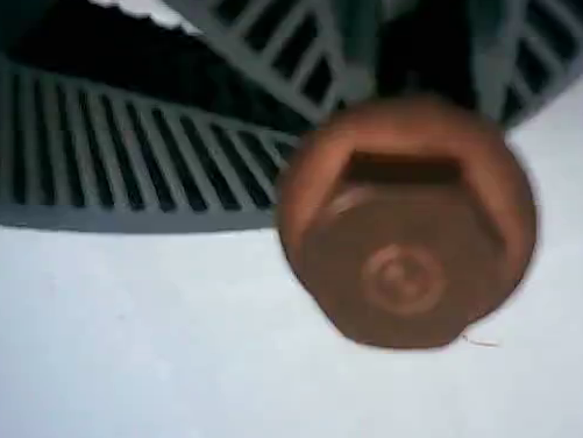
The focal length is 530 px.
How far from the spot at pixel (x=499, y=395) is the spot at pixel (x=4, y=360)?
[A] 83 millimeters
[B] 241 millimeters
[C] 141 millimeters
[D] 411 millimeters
[B]

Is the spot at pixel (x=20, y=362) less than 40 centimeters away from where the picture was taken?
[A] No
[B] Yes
[B]

